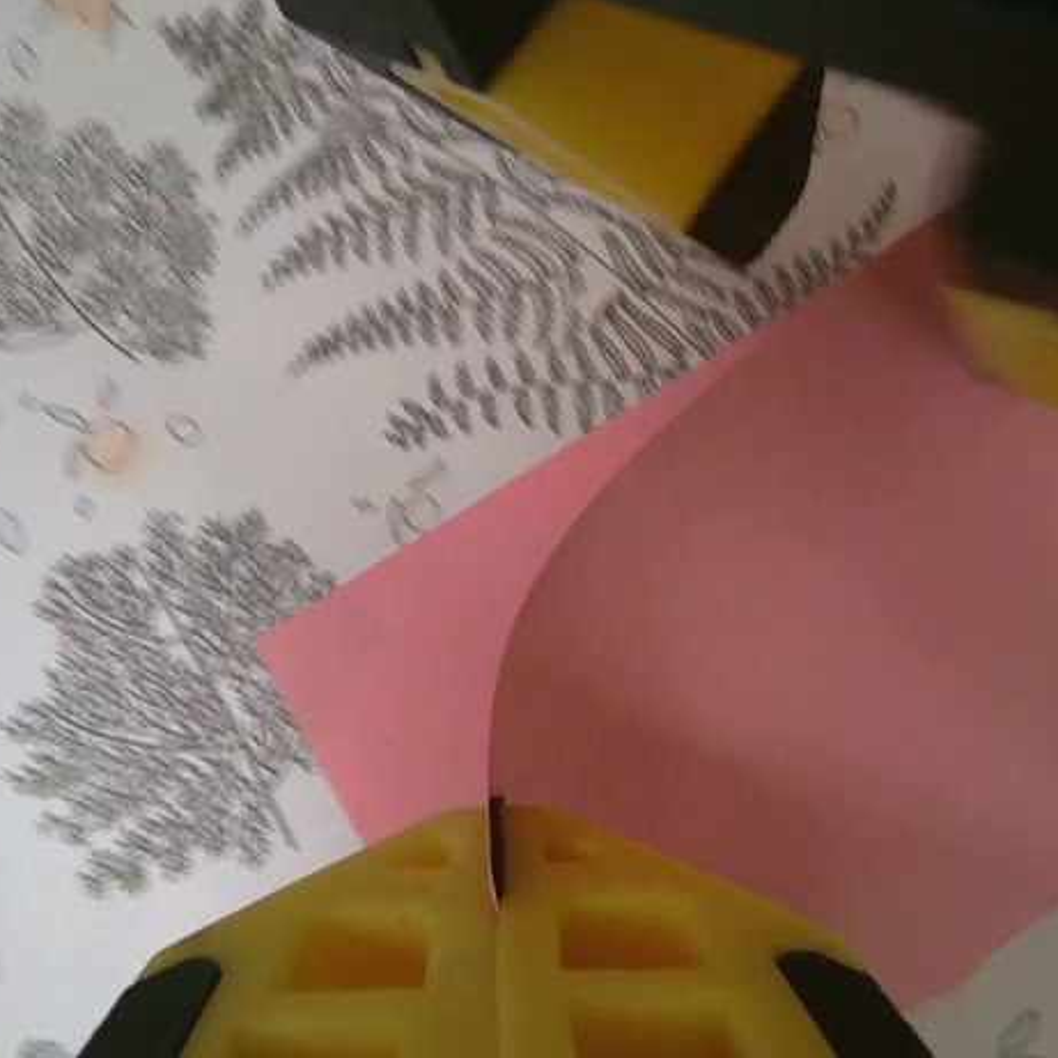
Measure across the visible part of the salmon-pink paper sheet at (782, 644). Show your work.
Actual span ~ 9.1 cm
Edges: (654, 435), (977, 961)
Span in the image = sqrt((977 - 654)**2 + (961 - 435)**2) = 617 px
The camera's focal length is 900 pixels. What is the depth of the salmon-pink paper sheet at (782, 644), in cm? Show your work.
Distance = focal length * actual span / span in the image = 900 * 9.1 / 617 = 13.3 cm
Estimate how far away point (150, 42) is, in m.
0.18
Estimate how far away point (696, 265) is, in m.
0.16
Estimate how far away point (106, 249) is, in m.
0.17
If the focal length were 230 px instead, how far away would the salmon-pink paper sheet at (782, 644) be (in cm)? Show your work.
Distance = focal length * actual span / span in the image = 230 * 9.1 / 617 = 3.4 cm
